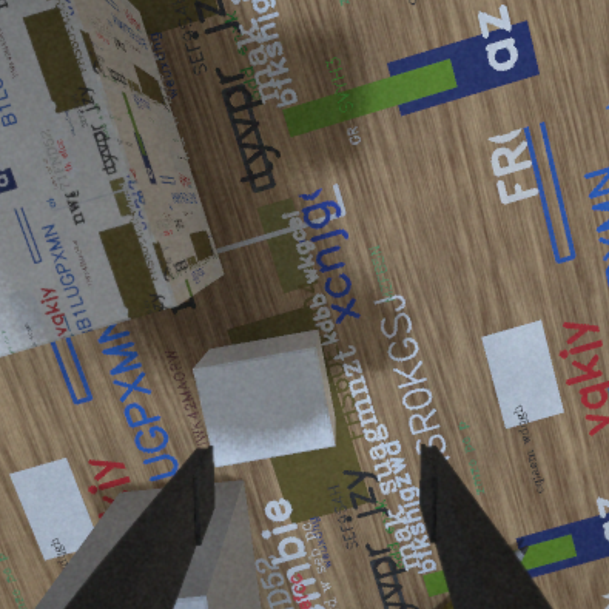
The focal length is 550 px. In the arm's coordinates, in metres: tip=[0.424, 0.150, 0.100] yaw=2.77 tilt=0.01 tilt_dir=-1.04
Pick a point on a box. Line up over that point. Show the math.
Box: at (8, 162)
Going straight down, the gripper lands at: (322, 390)
Offset right in the image ~ -0.088 m
Offset up in the image ~ 0.082 m
Image right, in the arm's axes = (cos(yaw), sin(yaw)) = (cos(2.77), sin(2.77)) = (-0.932, 0.363)
Image up, in the arm's axes = (-sin(yaw), cos(yaw)) = (-0.363, -0.932)
Move = offset right * image right + offset up * image up = -0.088 * (-0.932, 0.363) + 0.082 * (-0.363, -0.932) = (0.052, -0.108) m
New position = tip + move = (0.424, 0.150) + (0.052, -0.108) = (0.476, 0.042) m
Length of the move = sqrt(0.052**2 + (-0.108)**2) = 0.120 m
Already lined up (within 0.02 m)? 0.120 >= 0.02, so no
